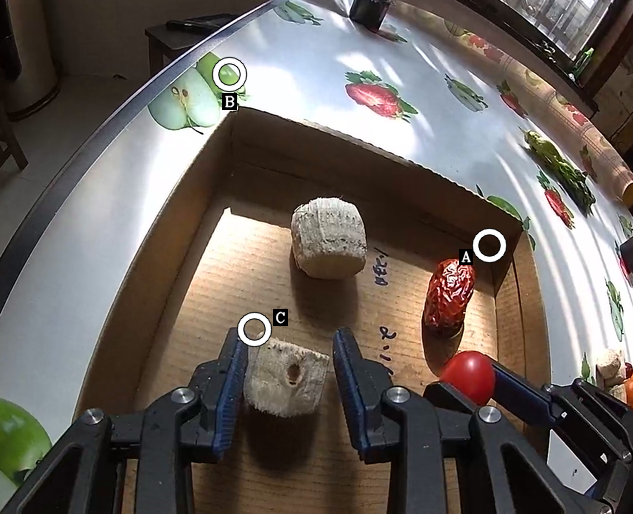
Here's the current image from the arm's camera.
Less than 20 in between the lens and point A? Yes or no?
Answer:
yes
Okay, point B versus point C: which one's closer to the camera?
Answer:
point C
